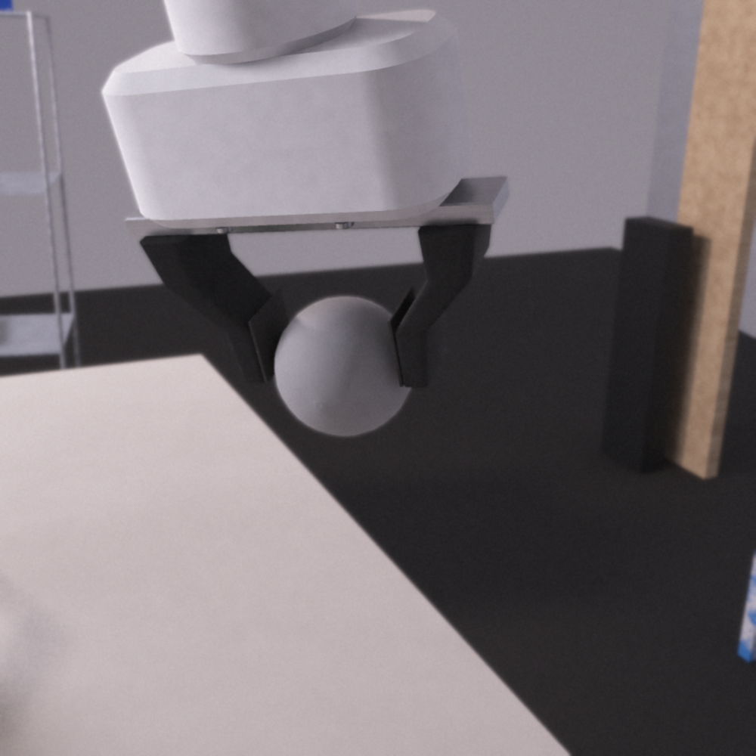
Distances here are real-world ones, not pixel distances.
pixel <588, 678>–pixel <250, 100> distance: 1.9 metres
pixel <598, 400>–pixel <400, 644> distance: 3.1 metres
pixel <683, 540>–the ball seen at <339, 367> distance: 2.4 metres
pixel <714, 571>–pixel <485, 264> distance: 3.4 metres
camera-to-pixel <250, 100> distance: 0.2 metres
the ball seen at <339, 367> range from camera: 0.3 metres
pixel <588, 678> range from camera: 1.9 metres
